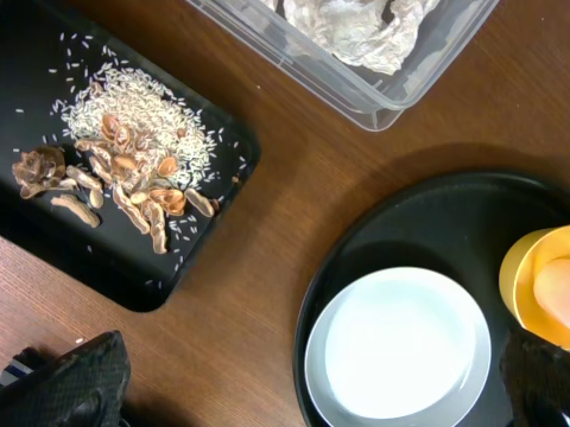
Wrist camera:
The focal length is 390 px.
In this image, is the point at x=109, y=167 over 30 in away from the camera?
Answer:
Nope
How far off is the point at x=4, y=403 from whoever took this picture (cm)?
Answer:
6.5 cm
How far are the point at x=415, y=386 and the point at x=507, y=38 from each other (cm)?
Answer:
36.3 cm
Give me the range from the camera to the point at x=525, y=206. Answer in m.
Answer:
0.371 m
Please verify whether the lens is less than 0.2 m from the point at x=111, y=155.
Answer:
Nope
